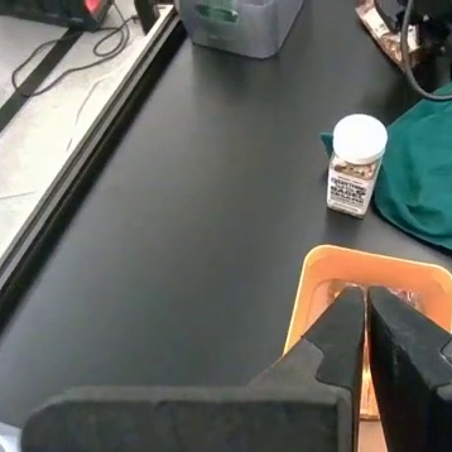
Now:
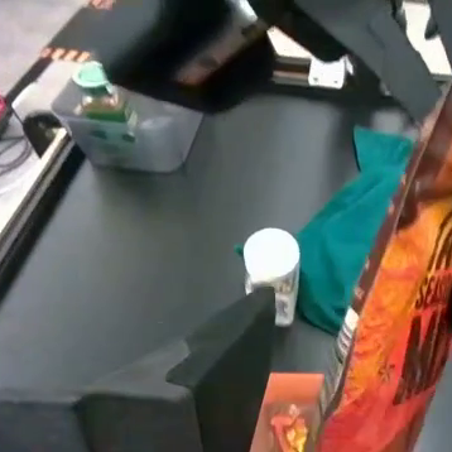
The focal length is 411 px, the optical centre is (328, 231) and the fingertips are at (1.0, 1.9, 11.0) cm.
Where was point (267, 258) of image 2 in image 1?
[355, 140]
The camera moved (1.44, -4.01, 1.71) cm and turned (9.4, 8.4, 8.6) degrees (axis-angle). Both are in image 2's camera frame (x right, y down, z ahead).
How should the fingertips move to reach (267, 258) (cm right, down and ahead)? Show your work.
Same point in image 1: (355, 140)
Lens distortion: small
With the camera's turn undone = (355, 140) rotated by (-9.4, -8.4, -8.6) degrees = (286, 210)
Shift in y = 210 − 258 = -48 px
Pixels from centre = 210 − 231 = -21 px
Depth = (focal length × move down − pixels from centre × move ahead) / shift = (411 × (-4.01) − (-21) × 1.71) / (-48) = (-1648.11 − (-35.91)) / (-48) = -1612.2 / (-48) = 33.6 cm
Right of the camera = (x − centre x) × depth / focal length = (267 − 328) × 33.6 / 411 = -5.0 cm
Down from the camera = (y − centre y) × depth / focal length = (258 − 231) × 33.6 / 411 = 2.2 cm
Offset = (right, down, depth) − fingertips = (-5.0, 2.2, 33.6) − (1.0, 1.9, 11.0) = (-6.0, 0.3, 22.6) cm
Would the fingertips close on that exact spot? no
